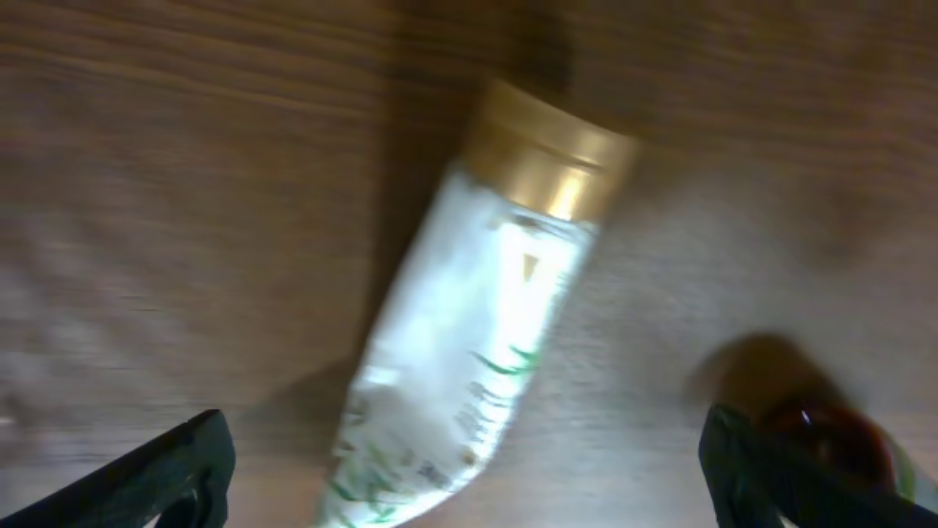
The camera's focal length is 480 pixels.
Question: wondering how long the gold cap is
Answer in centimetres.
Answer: It comes to about 4.3 centimetres.

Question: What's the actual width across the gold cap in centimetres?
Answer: About 2.6 centimetres.

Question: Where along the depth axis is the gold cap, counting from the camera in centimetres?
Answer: The depth is 12.2 centimetres.

